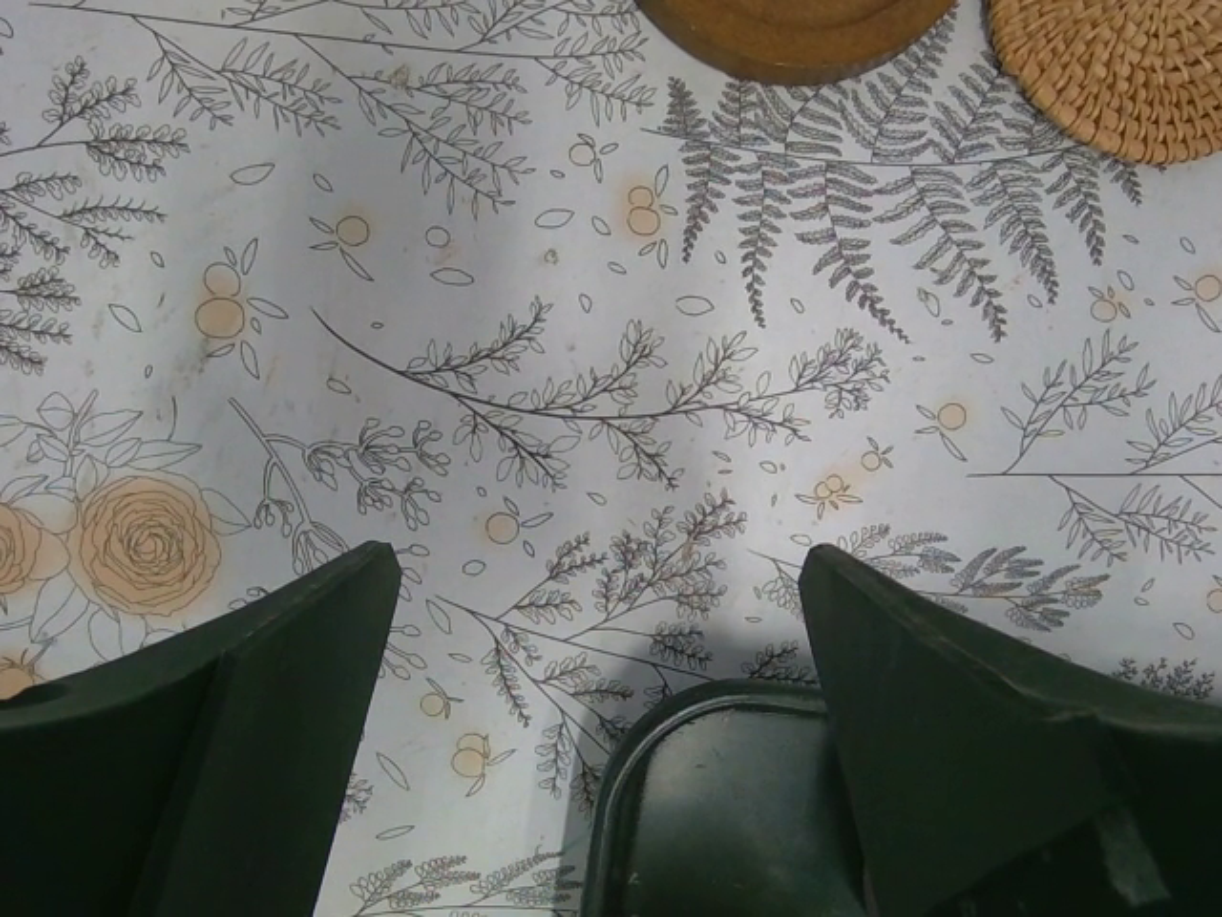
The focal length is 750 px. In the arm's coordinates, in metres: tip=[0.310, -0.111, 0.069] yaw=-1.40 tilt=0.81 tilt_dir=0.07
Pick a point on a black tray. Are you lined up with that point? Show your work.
Black tray: pixel (722, 820)
Where the gripper would land if lowered vertically: (579, 518)
Error right in the image: about 0.043 m
Error up in the image: about -0.092 m
Image right, in the arm's axes = (cos(yaw), sin(yaw)) = (cos(-1.40), sin(-1.40)) = (0.170, -0.985)
Image up, in the arm's axes = (-sin(yaw), cos(yaw)) = (0.985, 0.170)
Move = error right * image right + error up * image up = 0.043 * (0.170, -0.985) + (-0.092) * (0.985, 0.170) = (-0.083, -0.058) m
New position = tip + move = (0.310, -0.111) + (-0.083, -0.058) = (0.227, -0.169) m
Length of the move = sqrt((-0.083)^2 + (-0.058)^2) = 0.101 m
Lined up (within 0.02 m)? 0.101 >= 0.02, so no
